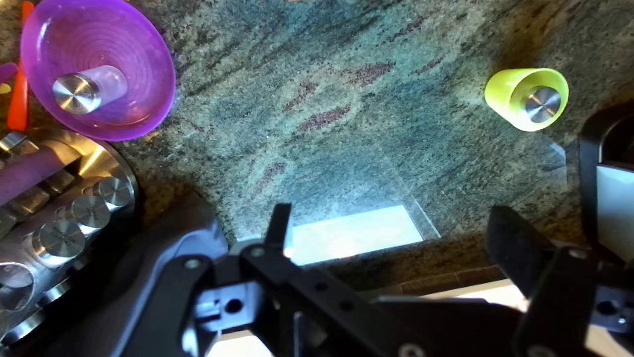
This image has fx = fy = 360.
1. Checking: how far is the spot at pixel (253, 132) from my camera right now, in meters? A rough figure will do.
0.53 m
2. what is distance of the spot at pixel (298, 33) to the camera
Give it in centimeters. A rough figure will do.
48 cm
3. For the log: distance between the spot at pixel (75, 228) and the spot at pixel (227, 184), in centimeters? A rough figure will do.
21 cm
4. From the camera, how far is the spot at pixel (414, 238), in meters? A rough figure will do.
0.62 m
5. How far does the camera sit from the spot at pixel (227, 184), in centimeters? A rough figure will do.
56 cm
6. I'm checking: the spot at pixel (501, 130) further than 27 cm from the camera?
Yes
